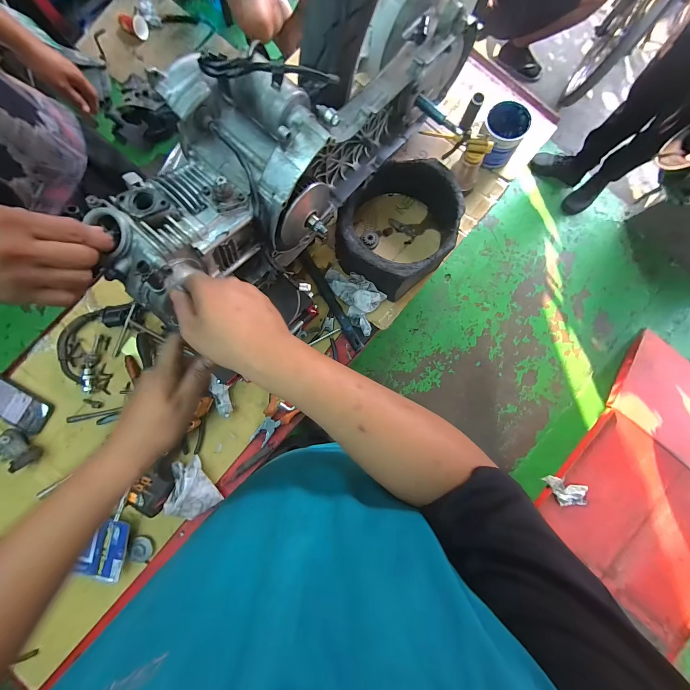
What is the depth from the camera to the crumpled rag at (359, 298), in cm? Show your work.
Opposite edges: (325, 278), (371, 325)
Real size across the line of sight: about 15.3 cm
Size in the image = sqrt((371 - 325)^2 + (325 - 278)^2) = 66 px
Focal length: about 290 px
Distance = focal length * real size / size in the image = 290 * 15.3 / 66 = 67.2 cm
